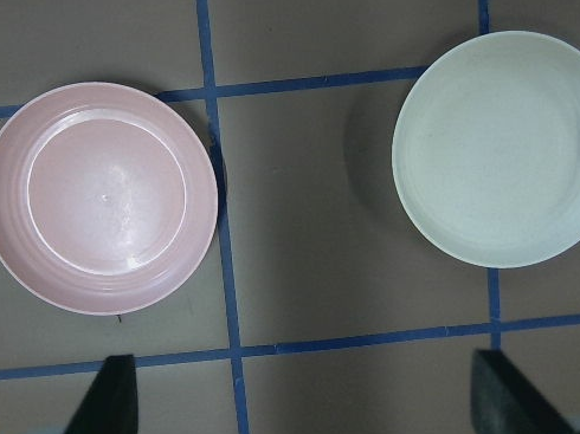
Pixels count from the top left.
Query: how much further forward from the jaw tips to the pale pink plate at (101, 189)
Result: Something like 33.2 cm.
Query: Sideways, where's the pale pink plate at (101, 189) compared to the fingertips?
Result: About 15.3 cm left.
